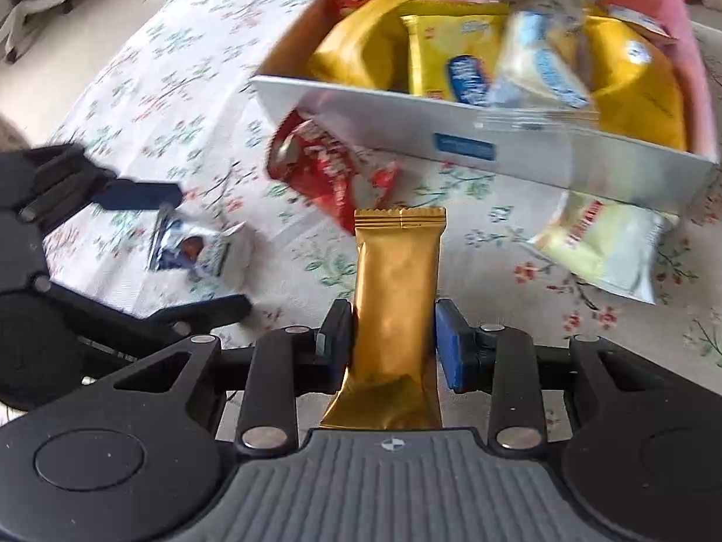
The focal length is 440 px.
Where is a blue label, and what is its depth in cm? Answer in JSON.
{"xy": [456, 145], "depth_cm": 21.7}
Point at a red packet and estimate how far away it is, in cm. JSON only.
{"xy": [320, 166], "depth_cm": 21.4}
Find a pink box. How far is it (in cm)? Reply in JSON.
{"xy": [598, 164], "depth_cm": 18.9}
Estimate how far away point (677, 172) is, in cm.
17.2
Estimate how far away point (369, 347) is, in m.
0.130
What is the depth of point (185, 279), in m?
0.219
